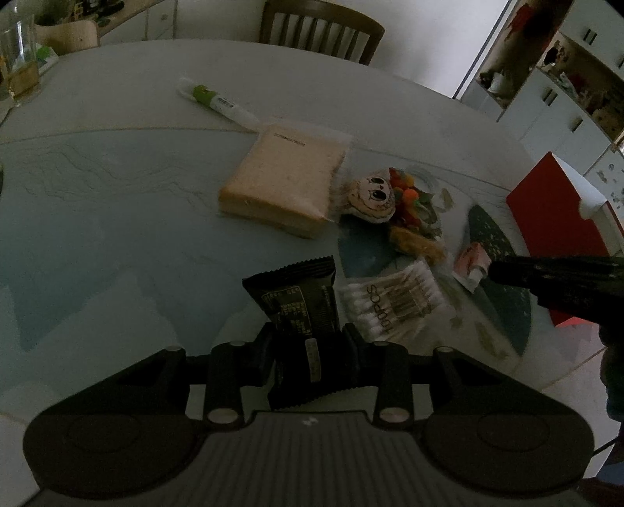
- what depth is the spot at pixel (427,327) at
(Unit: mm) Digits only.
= 215
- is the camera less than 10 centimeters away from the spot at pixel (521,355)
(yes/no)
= no
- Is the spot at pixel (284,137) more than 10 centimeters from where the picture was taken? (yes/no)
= yes
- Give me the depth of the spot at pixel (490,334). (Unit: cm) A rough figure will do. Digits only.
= 23
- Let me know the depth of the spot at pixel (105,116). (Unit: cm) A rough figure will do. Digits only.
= 25
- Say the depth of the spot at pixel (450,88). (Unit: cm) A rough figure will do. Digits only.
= 111
